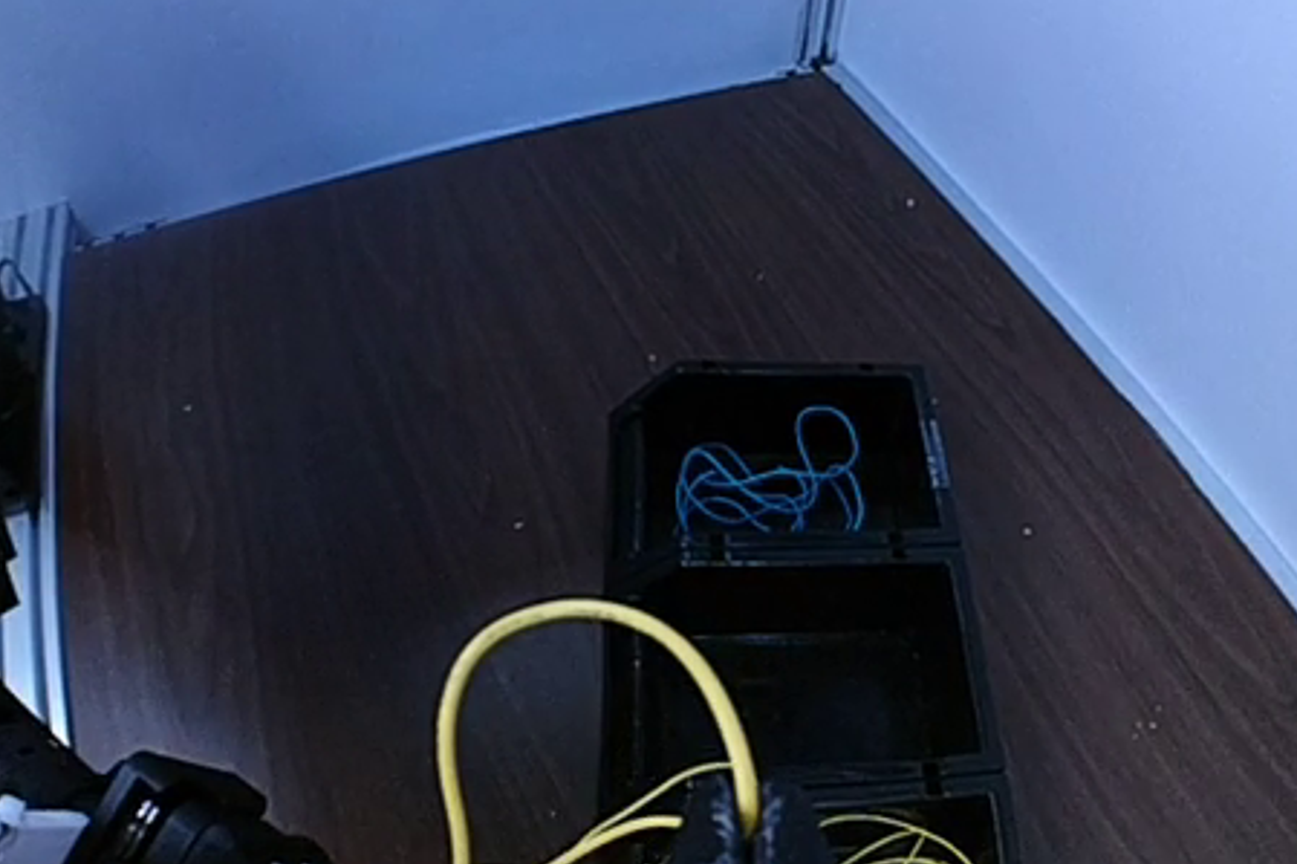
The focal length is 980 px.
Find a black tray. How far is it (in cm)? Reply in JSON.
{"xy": [706, 400], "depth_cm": 55.7}
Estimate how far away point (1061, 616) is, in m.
0.531
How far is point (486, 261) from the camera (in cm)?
69.9
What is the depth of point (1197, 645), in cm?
51.9
